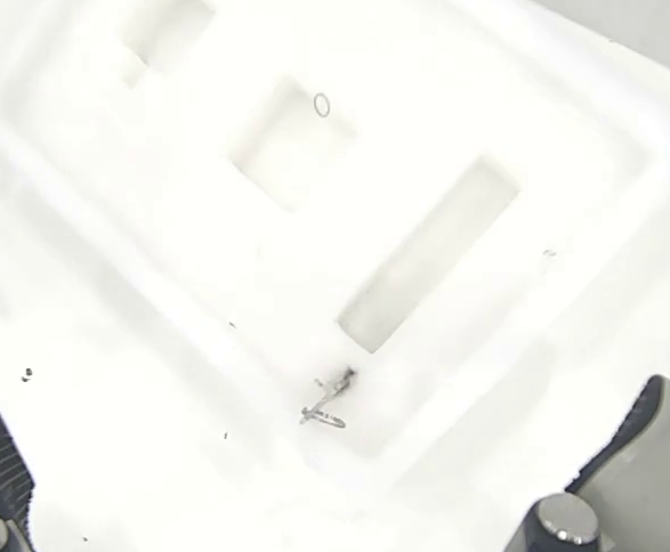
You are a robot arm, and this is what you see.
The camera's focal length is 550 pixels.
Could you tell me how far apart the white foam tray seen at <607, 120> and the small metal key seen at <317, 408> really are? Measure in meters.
0.17 m
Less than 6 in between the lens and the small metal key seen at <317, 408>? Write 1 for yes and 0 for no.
0
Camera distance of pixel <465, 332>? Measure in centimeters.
24 cm
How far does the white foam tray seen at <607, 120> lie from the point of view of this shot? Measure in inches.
9 in
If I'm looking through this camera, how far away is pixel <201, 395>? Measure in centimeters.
29 cm
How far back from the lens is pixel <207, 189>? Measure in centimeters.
27 cm
